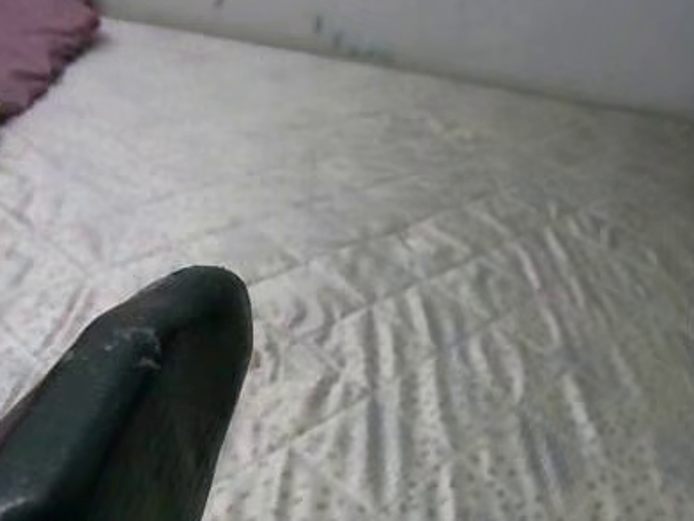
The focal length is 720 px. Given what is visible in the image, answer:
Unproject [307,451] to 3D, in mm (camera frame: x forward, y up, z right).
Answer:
(588, -153, -31)

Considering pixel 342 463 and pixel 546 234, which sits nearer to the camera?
pixel 342 463

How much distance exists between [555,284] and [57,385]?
83.0 cm

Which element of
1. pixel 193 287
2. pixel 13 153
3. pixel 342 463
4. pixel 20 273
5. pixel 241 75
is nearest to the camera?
pixel 193 287

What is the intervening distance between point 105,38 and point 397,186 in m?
0.609

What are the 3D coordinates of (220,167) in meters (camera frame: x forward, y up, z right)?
(0.960, 0.120, -0.162)

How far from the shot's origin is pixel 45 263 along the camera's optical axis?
0.747 meters

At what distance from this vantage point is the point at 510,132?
123.1 centimetres

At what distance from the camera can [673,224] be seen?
1042mm

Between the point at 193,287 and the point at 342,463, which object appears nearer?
the point at 193,287

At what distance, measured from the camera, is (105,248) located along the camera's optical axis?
778 millimetres

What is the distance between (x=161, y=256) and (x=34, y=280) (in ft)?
0.397

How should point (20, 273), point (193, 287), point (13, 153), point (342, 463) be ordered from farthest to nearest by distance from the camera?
point (13, 153) > point (20, 273) > point (342, 463) > point (193, 287)

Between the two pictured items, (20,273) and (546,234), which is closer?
(20,273)

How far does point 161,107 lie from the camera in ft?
3.553

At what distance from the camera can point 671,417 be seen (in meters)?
0.683

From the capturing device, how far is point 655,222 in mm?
1033

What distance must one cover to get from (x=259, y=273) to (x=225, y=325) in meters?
0.689

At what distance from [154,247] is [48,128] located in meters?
0.298

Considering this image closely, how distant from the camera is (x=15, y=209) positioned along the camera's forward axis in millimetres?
817

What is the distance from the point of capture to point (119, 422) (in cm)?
6.6

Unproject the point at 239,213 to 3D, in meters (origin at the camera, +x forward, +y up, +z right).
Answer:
(0.877, 0.055, -0.125)
